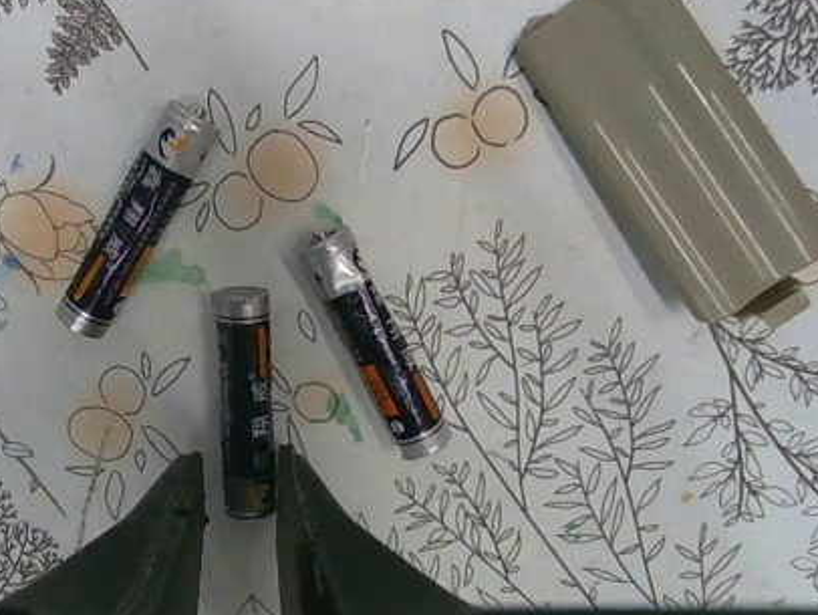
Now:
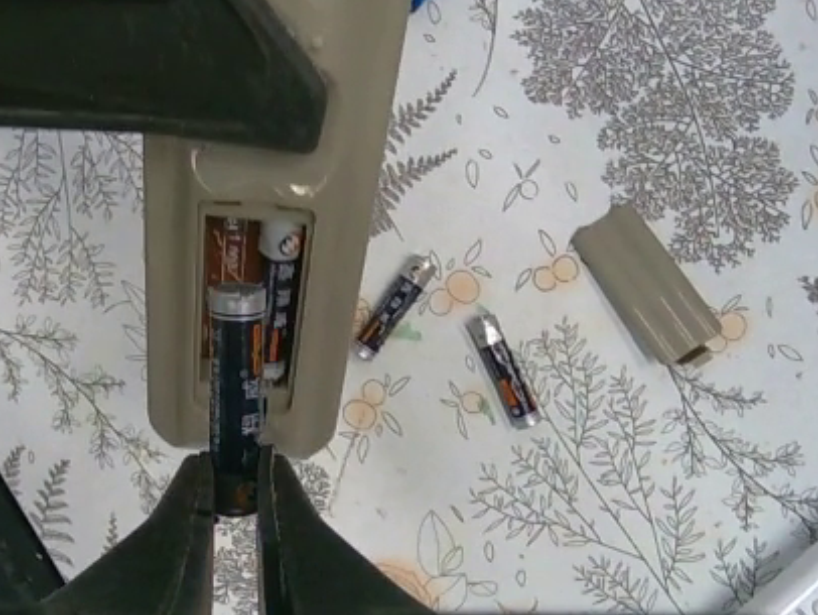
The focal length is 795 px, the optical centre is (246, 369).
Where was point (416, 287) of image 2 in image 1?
[173, 176]
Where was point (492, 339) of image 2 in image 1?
[345, 285]
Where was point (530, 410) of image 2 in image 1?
[428, 422]
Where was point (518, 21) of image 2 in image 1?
out of view
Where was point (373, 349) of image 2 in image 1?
[99, 315]
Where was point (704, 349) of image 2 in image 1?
[790, 286]
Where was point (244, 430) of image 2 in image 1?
moved
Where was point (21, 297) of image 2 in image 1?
out of view
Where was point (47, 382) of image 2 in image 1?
out of view
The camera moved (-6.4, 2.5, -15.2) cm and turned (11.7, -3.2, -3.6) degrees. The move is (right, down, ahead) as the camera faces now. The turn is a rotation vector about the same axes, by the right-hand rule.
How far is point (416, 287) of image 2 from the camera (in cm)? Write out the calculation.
In image 1: (173, 176)
Lens distortion: small
Corrected for the turn = (173, 176) rotated by (-11.7, 3.2, 3.6) degrees = (226, 340)
Parallax in x = 226 - 416 = -190 px
Pixels from centre = 226 - 246 = -20 px
Depth = (focal length * move right - pixels from centre * move ahead) / parallax = (795 * (-6.4) - (-20) * (-15.2)) / (-190) = (-5088 - 304) / (-190) = -5392 / (-190) = 28.4 cm
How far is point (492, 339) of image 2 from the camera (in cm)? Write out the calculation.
In image 1: (345, 285)
Lens distortion: small
Corrected for the turn = (345, 285) rotated by (-11.7, 3.2, 3.6) degrees = (391, 456)
Parallax in y = 456 - 339 = 117 px
Pixels from centre = 456 - 369 = 87 px
Depth = (focal length * move down - pixels from centre * move ahead) / parallax = (795 * 2.5 - 87 * (-15.2)) / 117 = (1987.5 - (-1322.4)) / 117 = 3309.9 / 117 = 28.3 cm
